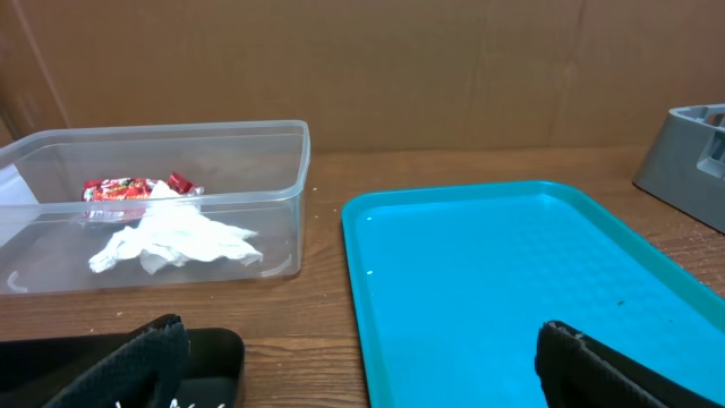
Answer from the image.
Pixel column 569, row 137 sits 0.631 metres from the camera.
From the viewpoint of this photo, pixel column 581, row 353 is 0.078 metres away.
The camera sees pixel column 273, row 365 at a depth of 0.273 metres.
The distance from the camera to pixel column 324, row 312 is 0.317 metres.
